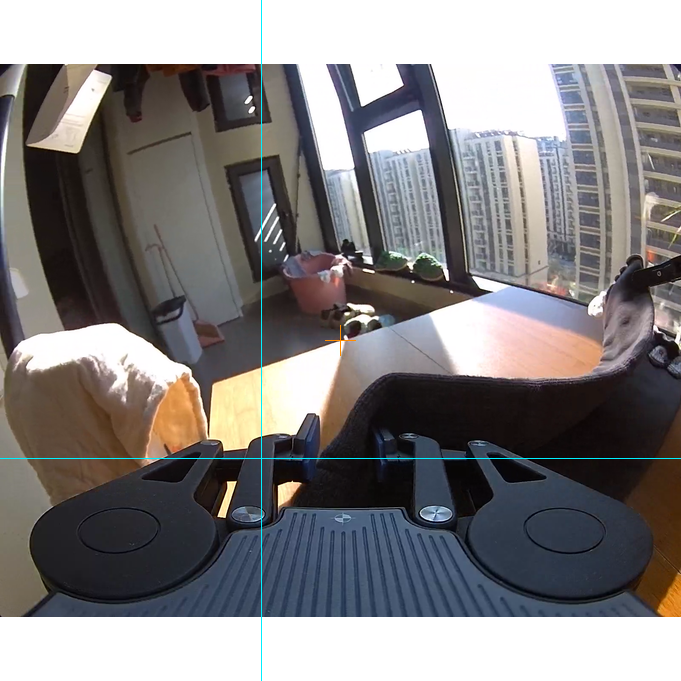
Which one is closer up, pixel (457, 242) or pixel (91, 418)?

pixel (91, 418)

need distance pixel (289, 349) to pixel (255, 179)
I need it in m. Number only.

1.49

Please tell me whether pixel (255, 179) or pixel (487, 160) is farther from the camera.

pixel (255, 179)

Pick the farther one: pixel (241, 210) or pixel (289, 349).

pixel (241, 210)

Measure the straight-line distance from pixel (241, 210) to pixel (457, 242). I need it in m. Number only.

1.71

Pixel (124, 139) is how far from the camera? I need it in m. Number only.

1.61

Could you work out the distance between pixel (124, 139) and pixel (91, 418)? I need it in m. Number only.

2.62

